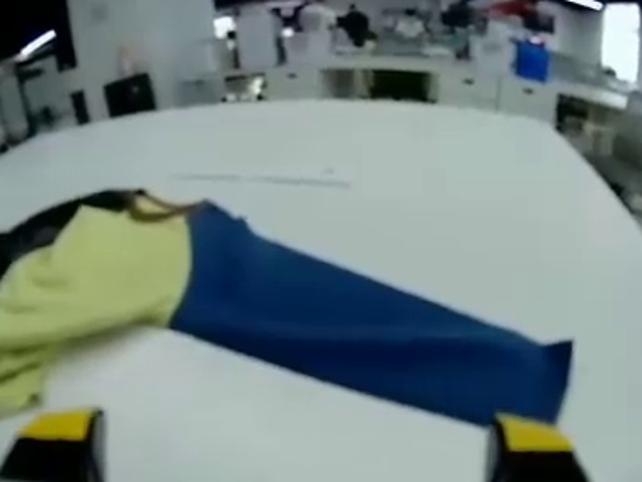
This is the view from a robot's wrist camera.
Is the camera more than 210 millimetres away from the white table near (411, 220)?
yes
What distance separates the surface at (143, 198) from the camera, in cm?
Looks like 48 centimetres.
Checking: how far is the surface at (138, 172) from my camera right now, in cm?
Approximately 62 centimetres.
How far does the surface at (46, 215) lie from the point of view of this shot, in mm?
It's about 416 millimetres away.
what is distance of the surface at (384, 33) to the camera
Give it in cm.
Around 509 centimetres.
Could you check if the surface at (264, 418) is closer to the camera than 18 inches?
yes
